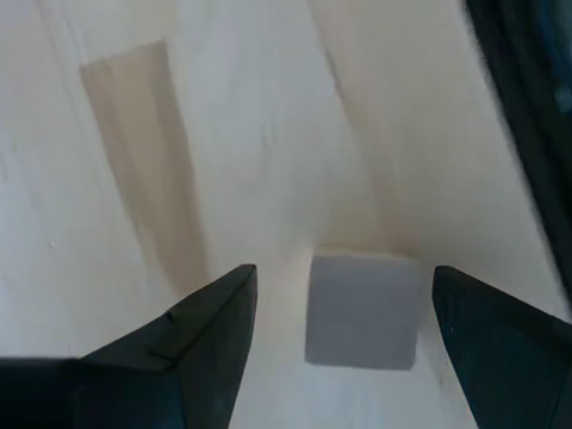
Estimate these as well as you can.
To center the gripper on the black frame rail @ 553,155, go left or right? right
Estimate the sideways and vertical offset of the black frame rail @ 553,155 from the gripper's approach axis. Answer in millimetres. right by 75 mm, then up by 30 mm
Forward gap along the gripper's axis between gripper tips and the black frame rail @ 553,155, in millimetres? approximately 41 mm
